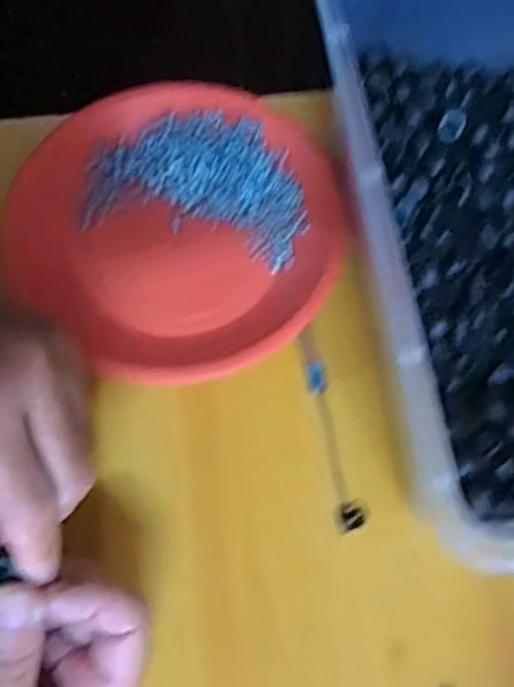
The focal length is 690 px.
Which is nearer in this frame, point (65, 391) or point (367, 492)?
point (65, 391)

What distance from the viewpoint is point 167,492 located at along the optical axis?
15.01 inches

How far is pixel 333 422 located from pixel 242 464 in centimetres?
5.5

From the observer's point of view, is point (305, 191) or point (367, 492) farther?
point (305, 191)

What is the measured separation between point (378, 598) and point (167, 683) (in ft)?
0.372

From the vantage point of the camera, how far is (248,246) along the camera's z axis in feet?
1.375

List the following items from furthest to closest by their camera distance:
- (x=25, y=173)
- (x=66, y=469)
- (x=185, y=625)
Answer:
1. (x=25, y=173)
2. (x=185, y=625)
3. (x=66, y=469)

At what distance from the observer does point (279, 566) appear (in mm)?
375

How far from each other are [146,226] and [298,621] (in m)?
0.239

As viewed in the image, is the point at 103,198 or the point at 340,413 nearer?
the point at 340,413

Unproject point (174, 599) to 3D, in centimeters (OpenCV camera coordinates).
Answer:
(-4.3, 13.1, 37.1)

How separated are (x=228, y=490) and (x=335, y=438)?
6.5cm

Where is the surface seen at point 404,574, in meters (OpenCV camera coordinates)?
(0.075, 0.117, 0.364)

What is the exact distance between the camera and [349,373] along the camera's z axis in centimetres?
38.9

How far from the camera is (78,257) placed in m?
0.422

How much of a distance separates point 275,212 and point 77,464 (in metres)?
0.211

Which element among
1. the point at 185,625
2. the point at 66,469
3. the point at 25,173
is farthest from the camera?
the point at 25,173

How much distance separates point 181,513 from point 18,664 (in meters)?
0.124

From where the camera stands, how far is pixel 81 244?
1.393 ft

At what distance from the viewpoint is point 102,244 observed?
1.390 feet

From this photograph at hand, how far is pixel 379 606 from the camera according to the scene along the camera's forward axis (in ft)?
1.190

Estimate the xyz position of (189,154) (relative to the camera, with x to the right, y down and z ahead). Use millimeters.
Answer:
(-43, -119, 428)

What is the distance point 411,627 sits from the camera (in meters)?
0.356
